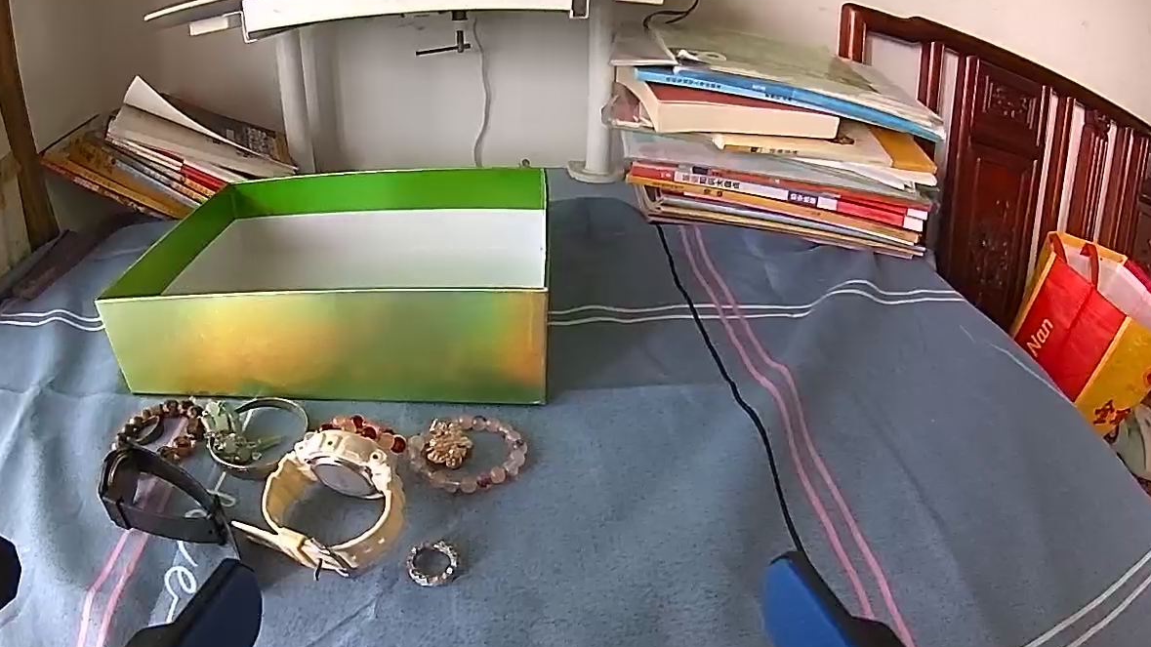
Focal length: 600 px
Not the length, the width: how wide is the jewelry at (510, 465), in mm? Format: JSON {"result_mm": 59}
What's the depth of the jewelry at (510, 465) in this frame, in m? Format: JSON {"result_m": 0.297}
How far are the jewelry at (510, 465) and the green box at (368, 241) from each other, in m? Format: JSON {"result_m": 0.274}
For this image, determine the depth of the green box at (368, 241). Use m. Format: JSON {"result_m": 0.483}
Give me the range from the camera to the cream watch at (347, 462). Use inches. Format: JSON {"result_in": 10.1}
